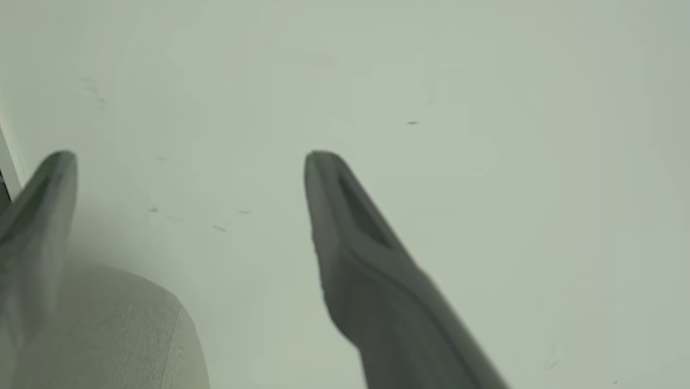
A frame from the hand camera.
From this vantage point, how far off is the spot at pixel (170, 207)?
73.1 cm
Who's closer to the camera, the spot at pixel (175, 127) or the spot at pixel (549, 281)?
the spot at pixel (175, 127)
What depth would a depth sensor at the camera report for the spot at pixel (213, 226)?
75.4 cm
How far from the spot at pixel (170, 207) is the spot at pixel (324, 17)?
31.6 cm
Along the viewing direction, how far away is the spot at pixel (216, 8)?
58.6 cm
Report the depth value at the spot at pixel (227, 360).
91.1 cm
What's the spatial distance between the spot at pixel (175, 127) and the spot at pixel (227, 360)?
42.7 cm
